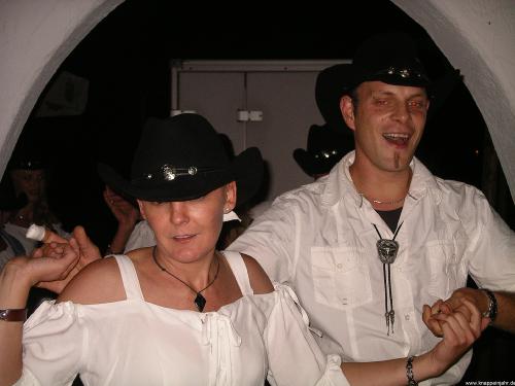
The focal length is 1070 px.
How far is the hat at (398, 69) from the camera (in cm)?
220.0
